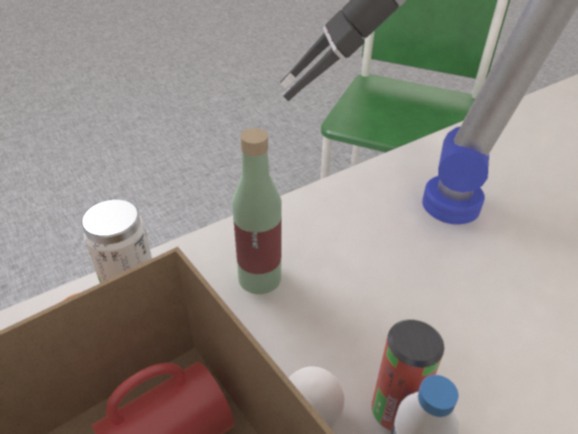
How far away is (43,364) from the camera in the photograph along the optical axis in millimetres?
483

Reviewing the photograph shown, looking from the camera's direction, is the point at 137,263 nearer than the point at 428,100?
Yes

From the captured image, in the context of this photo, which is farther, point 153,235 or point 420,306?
point 153,235

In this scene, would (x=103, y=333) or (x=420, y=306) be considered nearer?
(x=103, y=333)

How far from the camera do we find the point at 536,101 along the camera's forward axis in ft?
3.559

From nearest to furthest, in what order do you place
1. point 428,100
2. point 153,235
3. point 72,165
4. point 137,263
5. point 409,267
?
point 137,263, point 409,267, point 428,100, point 153,235, point 72,165

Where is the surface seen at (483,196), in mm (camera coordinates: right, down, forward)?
(302, -32, 793)

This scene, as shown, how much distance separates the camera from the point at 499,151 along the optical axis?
945 mm

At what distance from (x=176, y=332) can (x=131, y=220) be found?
5.41 inches

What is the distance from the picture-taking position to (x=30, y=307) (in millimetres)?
666

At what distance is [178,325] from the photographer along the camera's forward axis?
577mm

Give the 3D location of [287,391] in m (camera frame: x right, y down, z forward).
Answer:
(-0.001, 0.138, 0.406)

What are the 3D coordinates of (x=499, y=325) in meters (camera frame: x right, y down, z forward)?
(0.270, 0.138, 0.654)

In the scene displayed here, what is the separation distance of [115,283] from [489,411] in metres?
0.424

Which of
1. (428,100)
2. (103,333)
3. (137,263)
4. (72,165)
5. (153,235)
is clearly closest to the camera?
(103,333)

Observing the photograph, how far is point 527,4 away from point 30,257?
1.690 meters

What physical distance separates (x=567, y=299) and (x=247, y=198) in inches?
17.80

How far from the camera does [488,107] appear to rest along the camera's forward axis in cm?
67.6

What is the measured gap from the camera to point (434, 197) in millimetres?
788

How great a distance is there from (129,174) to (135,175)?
0.102ft

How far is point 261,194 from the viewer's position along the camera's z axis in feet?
1.921

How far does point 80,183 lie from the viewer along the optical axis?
2066 mm

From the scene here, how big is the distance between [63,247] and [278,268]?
4.471 ft
